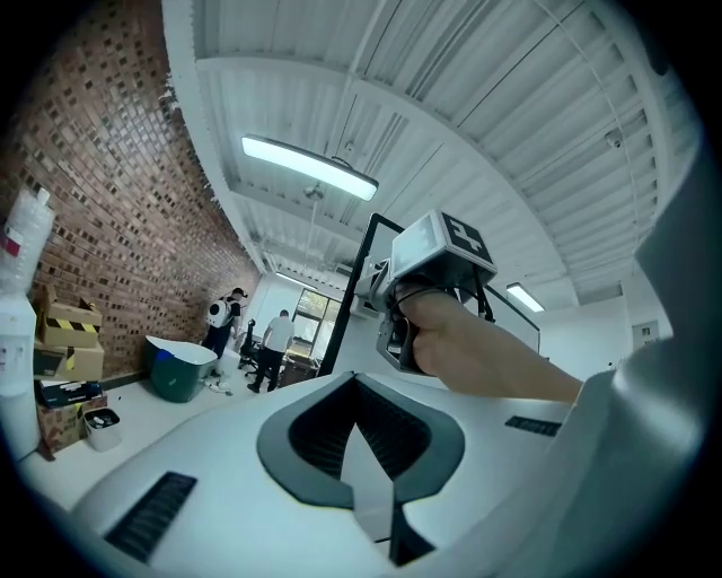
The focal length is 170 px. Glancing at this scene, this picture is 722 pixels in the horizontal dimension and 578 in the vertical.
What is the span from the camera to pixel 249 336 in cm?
351.1

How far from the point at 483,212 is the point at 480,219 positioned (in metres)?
0.103

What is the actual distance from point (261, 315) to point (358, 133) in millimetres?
4440

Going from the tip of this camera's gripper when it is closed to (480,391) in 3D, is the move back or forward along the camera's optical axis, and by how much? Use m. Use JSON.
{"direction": "back", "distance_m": 0.022}

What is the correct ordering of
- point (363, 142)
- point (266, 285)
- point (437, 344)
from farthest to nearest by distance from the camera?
point (266, 285), point (363, 142), point (437, 344)

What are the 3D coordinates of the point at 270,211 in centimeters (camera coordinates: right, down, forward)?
(-148.5, -121.6, 255.7)

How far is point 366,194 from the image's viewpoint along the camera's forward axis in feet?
4.109

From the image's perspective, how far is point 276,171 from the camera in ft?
5.622

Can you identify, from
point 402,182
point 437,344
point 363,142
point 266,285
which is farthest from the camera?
point 266,285

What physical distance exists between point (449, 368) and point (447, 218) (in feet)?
0.445

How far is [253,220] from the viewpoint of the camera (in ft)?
9.692

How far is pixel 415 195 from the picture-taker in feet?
5.251

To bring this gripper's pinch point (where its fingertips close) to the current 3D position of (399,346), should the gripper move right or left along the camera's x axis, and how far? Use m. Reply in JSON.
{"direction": "right", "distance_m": 0.036}

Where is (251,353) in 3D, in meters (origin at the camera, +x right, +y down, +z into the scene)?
(-2.471, 1.618, 3.377)

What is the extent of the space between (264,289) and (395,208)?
3.923 meters

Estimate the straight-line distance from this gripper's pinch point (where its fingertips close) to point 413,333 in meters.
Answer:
0.068

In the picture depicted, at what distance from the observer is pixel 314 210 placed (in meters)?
1.902

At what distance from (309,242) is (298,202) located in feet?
2.937

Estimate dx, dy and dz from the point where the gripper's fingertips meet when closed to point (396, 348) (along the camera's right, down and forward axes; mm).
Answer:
(33, 16, 64)

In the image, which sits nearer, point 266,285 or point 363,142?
point 363,142

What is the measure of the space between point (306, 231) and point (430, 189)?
2.156 meters

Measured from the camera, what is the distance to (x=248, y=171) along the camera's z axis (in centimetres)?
176.8

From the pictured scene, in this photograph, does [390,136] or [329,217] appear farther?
[329,217]

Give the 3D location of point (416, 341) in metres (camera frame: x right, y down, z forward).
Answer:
(0.054, 0.054, 0.149)

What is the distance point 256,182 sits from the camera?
6.418ft

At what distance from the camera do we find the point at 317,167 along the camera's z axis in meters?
1.118
